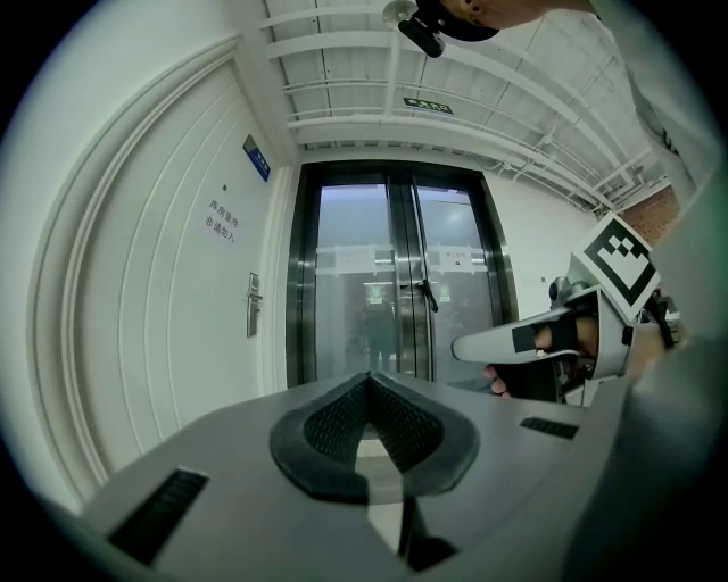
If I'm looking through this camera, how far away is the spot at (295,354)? Around 1.09 m
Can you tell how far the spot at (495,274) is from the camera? Around 1.32 m
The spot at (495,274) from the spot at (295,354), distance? Around 1.76 m
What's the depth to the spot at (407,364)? Around 1.18 m
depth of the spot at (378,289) Around 1.28 m
